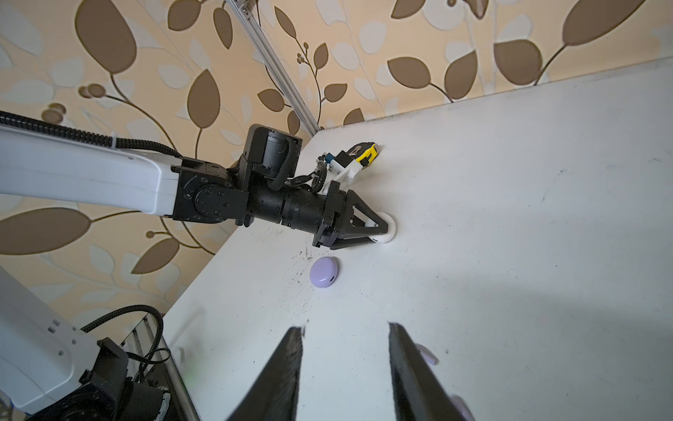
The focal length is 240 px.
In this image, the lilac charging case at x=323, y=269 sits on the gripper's left.
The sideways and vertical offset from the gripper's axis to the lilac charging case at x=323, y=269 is 3.2 cm to the left and 17.0 cm down.
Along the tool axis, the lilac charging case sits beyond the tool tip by 23.8 cm.
